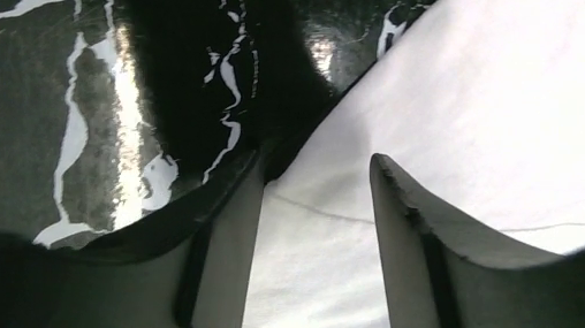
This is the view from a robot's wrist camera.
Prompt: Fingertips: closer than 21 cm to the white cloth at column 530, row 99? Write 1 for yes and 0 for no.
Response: 1

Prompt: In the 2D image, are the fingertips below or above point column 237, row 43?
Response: below

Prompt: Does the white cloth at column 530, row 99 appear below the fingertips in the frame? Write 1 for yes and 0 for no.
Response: 0

